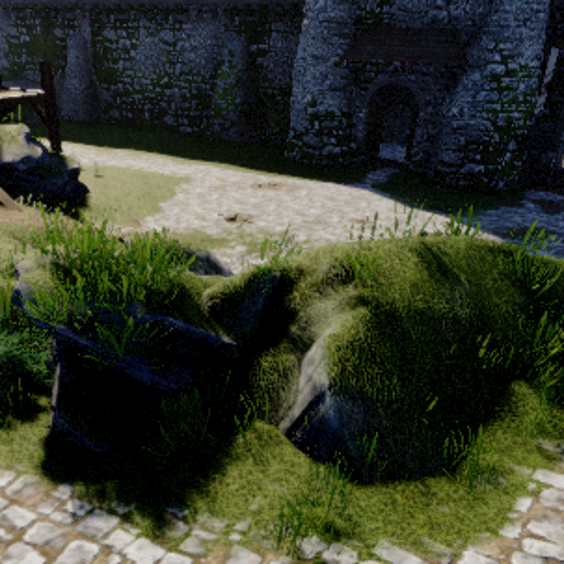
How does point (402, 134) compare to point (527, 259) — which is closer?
point (527, 259)

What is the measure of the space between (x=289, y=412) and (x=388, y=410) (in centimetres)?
106

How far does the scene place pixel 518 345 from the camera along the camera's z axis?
304 inches

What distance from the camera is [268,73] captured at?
39.2 m

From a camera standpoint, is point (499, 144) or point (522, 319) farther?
point (499, 144)

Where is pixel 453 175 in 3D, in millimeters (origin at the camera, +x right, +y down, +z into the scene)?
(8102, -4761, 31602)

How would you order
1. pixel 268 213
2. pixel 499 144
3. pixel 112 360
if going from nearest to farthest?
pixel 112 360 < pixel 268 213 < pixel 499 144

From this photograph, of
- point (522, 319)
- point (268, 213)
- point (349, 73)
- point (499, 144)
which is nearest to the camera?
point (522, 319)

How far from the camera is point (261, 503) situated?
17.6ft

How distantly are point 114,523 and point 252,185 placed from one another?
24.2 m

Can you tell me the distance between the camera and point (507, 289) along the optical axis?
8.54 m

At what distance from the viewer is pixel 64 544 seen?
15.7 feet

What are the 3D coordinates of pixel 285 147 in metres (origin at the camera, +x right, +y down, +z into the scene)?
(-0.03, -7.57, 37.92)

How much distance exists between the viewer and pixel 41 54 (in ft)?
156

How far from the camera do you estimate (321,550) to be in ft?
15.8

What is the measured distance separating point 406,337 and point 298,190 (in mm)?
21409

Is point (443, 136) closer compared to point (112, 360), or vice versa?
point (112, 360)

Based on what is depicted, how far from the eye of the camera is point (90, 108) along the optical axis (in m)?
45.9

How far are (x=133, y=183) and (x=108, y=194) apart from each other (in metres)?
2.48

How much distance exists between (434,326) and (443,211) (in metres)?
20.4

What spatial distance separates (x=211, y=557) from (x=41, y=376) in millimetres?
3851

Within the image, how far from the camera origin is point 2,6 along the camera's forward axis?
47.4m

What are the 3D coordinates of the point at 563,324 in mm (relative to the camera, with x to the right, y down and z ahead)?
(3728, 667, 8507)
